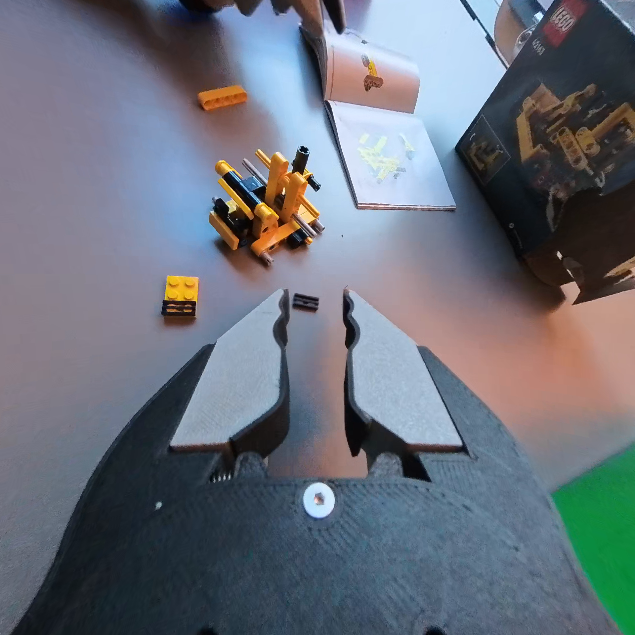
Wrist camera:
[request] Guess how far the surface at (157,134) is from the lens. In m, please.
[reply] 0.183 m
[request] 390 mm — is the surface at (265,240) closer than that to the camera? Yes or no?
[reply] yes
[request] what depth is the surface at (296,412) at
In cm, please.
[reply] 14.4 cm
